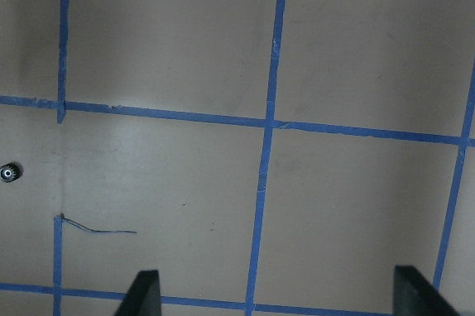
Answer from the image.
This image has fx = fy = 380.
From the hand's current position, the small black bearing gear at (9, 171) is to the left.
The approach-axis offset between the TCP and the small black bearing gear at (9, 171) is 29.2cm.
